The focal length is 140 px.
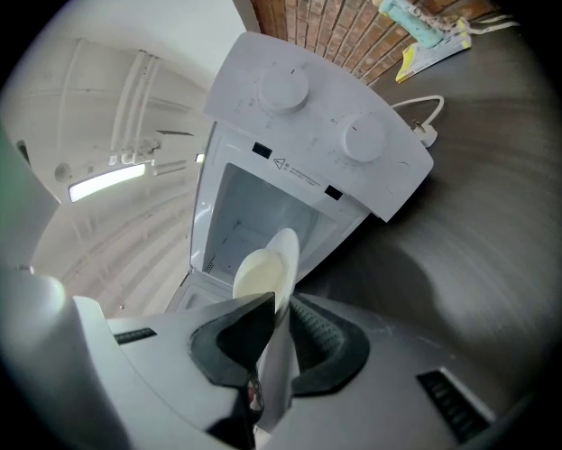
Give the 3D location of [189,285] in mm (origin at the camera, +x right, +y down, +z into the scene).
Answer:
(-223, 147, 278)

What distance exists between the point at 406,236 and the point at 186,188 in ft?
16.392

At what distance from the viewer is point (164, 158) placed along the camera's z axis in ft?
6.038

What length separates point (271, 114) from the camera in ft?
0.337

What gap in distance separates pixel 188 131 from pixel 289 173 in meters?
3.625

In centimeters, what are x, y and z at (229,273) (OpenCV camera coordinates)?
(-14.3, 13.5, 34.9)

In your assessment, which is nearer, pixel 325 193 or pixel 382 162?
pixel 382 162

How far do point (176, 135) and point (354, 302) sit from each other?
3.101 meters

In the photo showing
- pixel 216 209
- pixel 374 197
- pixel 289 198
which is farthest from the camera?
pixel 289 198

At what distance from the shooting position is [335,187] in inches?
6.49

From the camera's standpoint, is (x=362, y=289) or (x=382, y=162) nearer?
(x=382, y=162)

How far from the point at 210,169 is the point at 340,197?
7.26 inches

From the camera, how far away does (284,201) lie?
49.2 centimetres

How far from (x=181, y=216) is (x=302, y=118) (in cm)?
535.0

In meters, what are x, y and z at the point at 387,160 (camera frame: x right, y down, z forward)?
(0.107, -0.065, 0.108)

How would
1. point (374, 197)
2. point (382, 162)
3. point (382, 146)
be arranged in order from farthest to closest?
1. point (374, 197)
2. point (382, 162)
3. point (382, 146)

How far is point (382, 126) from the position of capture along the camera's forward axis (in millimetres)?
82

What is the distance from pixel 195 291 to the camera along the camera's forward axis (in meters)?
0.276

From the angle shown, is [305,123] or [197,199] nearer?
[305,123]

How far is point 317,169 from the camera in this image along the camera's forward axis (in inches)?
5.06

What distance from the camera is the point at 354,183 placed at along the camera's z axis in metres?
0.129

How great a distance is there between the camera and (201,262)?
0.289m

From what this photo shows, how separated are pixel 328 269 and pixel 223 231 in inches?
13.22
